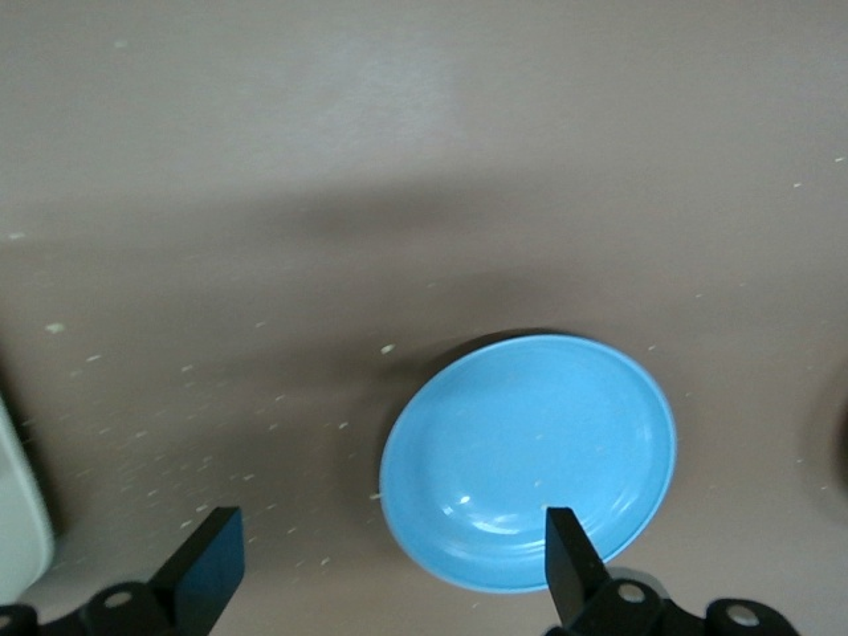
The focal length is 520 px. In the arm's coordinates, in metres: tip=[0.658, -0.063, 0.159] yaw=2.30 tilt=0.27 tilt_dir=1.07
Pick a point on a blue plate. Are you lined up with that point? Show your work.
Blue plate: pixel (531, 457)
Spot straight below the gripper: (386, 331)
Offset right in the image ≈ 0.096 m
Offset up in the image ≈ -0.097 m
Image right, in the arm's axes = (cos(yaw), sin(yaw)) = (cos(2.30), sin(2.30)) = (-0.666, 0.746)
Image up, in the arm's axes = (-sin(yaw), cos(yaw)) = (-0.746, -0.666)
Move = offset right · image right + offset up · image up = 0.096 · (-0.666, 0.746) + (-0.097) · (-0.746, -0.666) = (0.008, 0.136) m
Goal = tip + move = (0.658, -0.063) + (0.008, 0.136) = (0.666, 0.073) m
Distance to move = √(0.008² + 0.136²) = 0.136 m
Lined up (within 0.02 m)? 0.136 ≥ 0.02, so no
